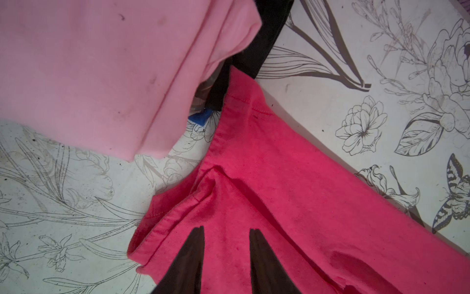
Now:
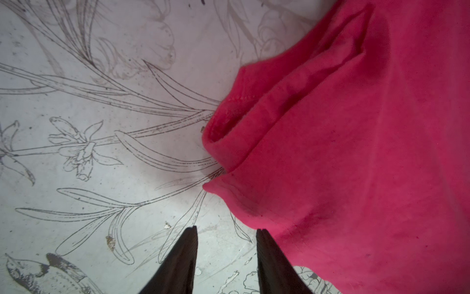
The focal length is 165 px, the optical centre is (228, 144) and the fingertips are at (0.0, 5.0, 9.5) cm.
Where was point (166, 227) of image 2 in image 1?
out of view
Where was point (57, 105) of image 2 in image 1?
[43, 229]
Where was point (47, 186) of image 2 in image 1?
[36, 278]
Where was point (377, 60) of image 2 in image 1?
[217, 201]
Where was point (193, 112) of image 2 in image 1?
[128, 221]
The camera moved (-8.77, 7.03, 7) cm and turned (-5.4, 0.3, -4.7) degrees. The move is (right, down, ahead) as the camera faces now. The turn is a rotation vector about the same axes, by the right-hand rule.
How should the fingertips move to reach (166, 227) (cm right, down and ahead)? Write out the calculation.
In image 1: out of view, so can't triangulate
Estimated depth ~ 12.0 cm
Right of the camera ~ -4.5 cm
Down from the camera ~ 5.7 cm
From the fingertips = (right, down, depth) - fingertips = (-4.5, 5.7, 12.0) - (0.0, 5.0, 9.5) = (-4.5, 0.7, 2.5) cm
Between the fingers? no
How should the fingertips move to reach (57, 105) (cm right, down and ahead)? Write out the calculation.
In image 1: (43, 229)
Lens distortion: small, but non-square pixels can throw off triangulation
Estimated depth ~ 9.9 cm
Right of the camera = (x - centre x) * depth / focal length = (57 - 228) * 9.9 / 165 = -10.3 cm
Down from the camera = (y - centre y) * depth / focal length = (105 - 144) * 9.9 / 165 = -2.3 cm
From the fingertips = (right, down, depth) - fingertips = (-10.3, -2.3, 9.9) - (0.0, 5.0, 9.5) = (-10.3, -7.3, 0.4) cm
Between the fingers? no
